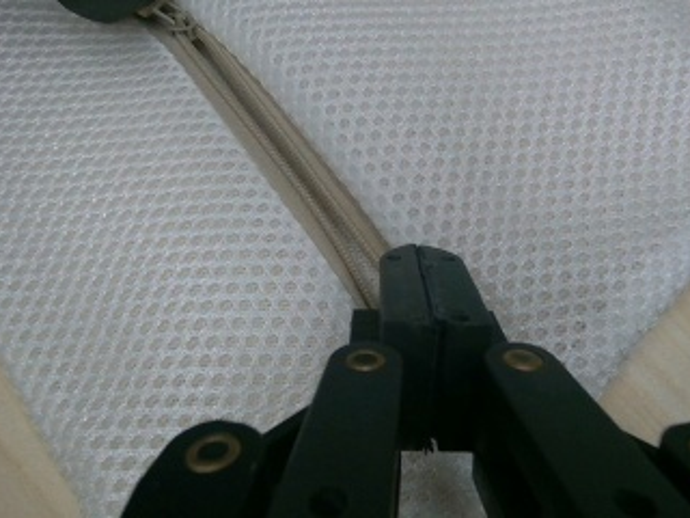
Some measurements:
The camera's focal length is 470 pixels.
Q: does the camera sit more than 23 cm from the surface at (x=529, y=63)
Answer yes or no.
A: no
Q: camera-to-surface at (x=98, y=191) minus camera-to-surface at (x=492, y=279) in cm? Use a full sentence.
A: The depth offset of the surface at (x=98, y=191) relative to the surface at (x=492, y=279) is 2.2 cm.
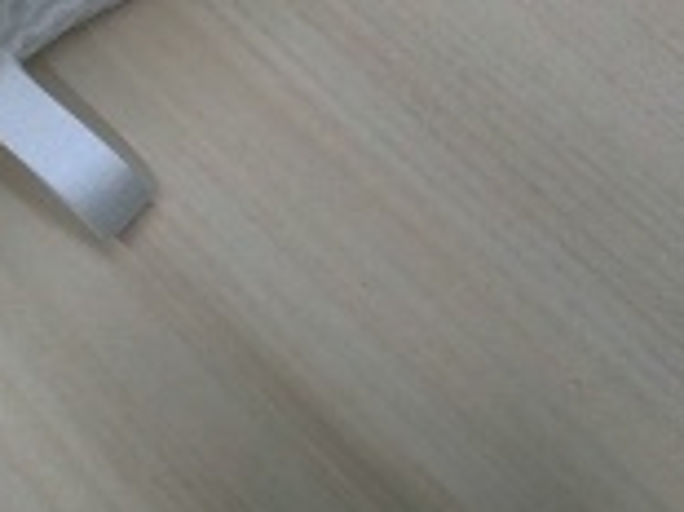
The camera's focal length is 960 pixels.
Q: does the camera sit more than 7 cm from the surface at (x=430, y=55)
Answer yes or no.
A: yes
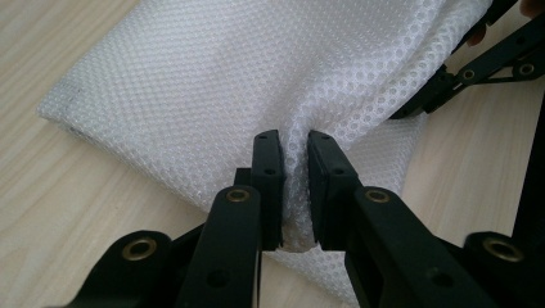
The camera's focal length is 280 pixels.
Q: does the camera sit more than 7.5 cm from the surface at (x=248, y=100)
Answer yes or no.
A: yes
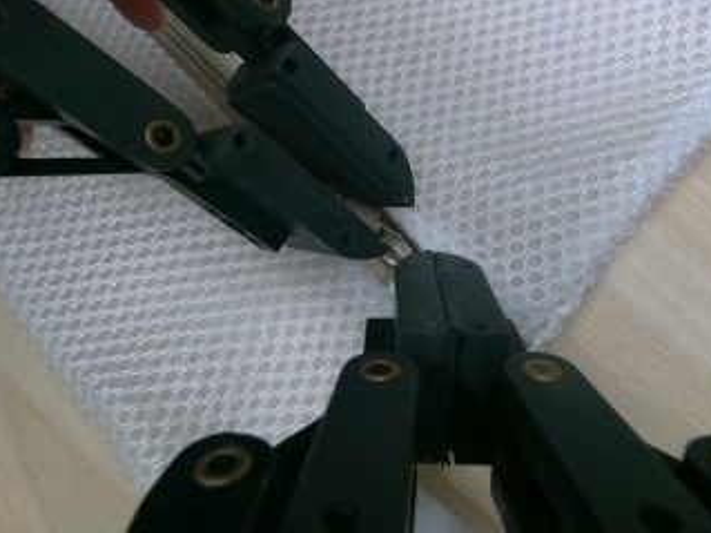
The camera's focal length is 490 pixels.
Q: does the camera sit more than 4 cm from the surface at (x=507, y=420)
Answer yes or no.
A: yes
